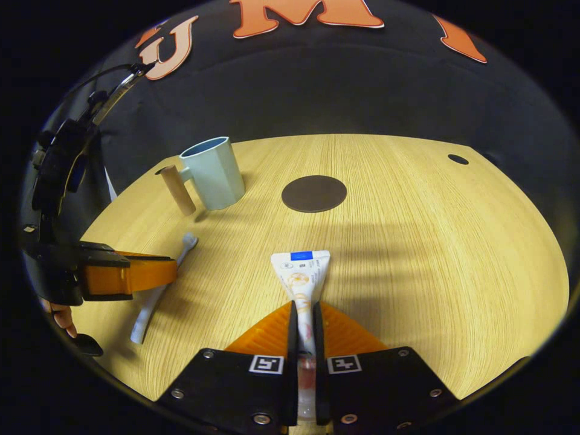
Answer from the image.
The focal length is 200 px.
Need depth of the coaster near (314,193) from the camera. 25.3 centimetres
How much distance separates the camera from the table near (428,241)? 16.5 centimetres
From the camera's viewpoint, is point (444,183) closer in than point (201,344)? No
Of point (217,290) and the toothpaste near (302,275), which has the smaller depth? The toothpaste near (302,275)
What's the distance from my viewpoint to point (457,217)? 18.0 centimetres
Give the 3D distance separating the toothpaste near (302,275) and the table near (428,241). 14.0 centimetres
